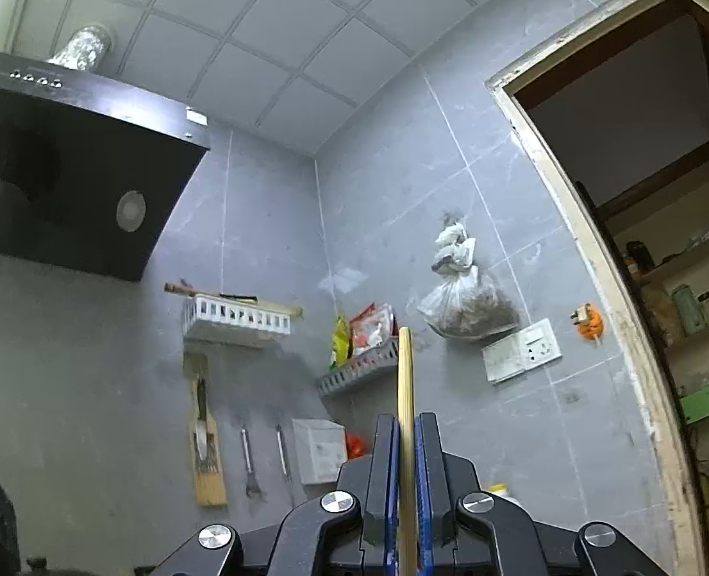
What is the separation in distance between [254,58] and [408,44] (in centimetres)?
52.2

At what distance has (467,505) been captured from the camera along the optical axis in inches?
2.76

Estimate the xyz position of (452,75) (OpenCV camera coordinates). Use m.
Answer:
(0.288, -0.676, 1.086)

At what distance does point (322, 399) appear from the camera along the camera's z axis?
105.1 centimetres

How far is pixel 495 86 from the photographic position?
965mm

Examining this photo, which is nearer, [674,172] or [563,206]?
[563,206]

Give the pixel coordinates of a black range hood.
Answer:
(20, 183)

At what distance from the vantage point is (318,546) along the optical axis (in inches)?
2.42

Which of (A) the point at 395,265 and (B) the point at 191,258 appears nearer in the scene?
(B) the point at 191,258

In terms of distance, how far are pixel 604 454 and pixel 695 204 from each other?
1728 mm

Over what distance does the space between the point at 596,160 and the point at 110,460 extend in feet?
7.636

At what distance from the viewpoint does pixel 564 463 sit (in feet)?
2.043

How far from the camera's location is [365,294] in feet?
3.822

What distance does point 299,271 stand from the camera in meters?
1.240

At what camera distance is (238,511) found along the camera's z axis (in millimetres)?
739

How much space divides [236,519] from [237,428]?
0.212 metres

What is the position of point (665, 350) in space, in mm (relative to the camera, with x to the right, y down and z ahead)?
(1452, 267, 1415)

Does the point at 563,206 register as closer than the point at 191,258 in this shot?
Yes
